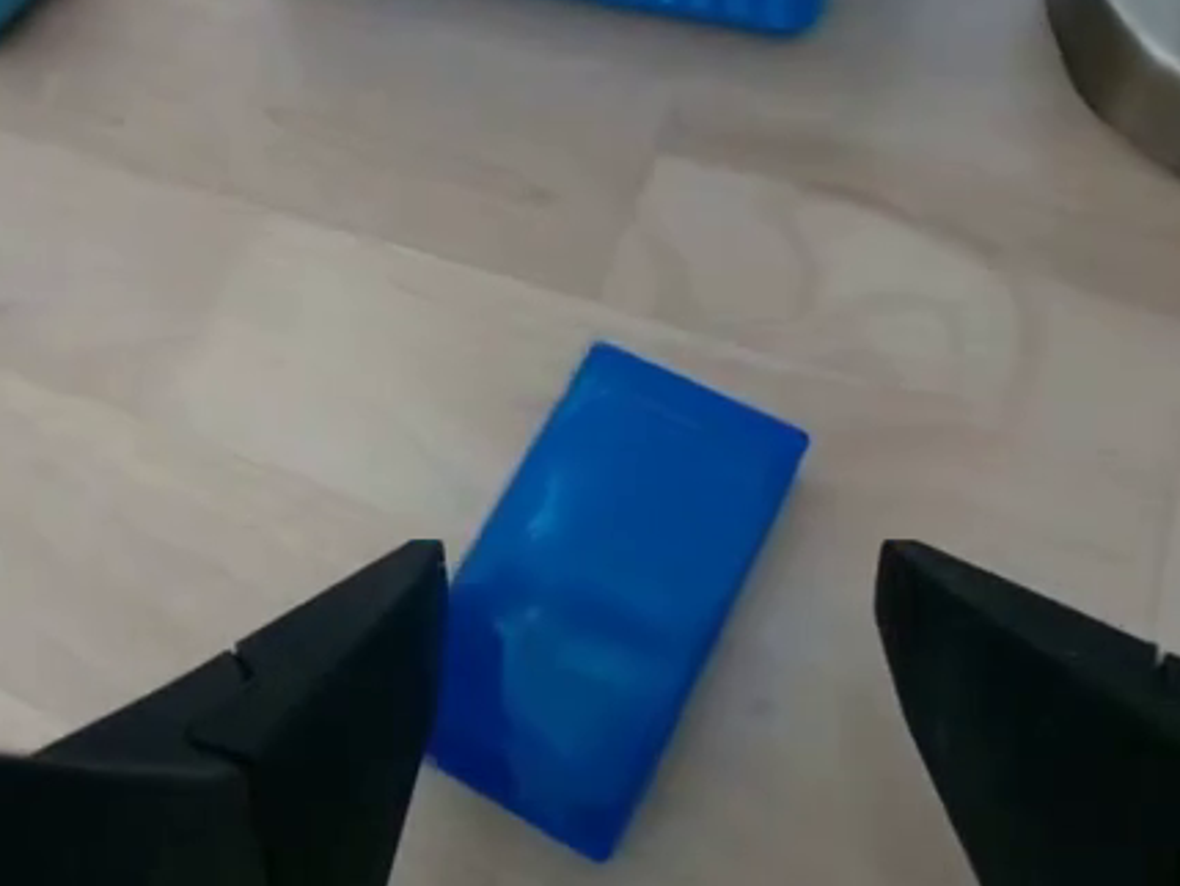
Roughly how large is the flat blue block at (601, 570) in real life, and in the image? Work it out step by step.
True size ≈ 6.0 cm
Opposite edges: (492, 799), (692, 380)
Apparent size = sqrt((692 - 492)^2 + (799 - 380)^2) = 464 px
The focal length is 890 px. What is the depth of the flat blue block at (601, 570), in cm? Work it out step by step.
Distance from the camera = focal length * true size / apparent size = 890 * 6.0 / 464 = 11.5 cm
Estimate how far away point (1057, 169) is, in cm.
15.7
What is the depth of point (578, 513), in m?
0.118
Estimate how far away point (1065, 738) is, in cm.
7.1
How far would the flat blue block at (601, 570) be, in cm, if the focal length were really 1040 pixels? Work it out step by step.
Distance from the camera = focal length * true size / apparent size = 1040 * 6.0 / 464 = 13.4 cm
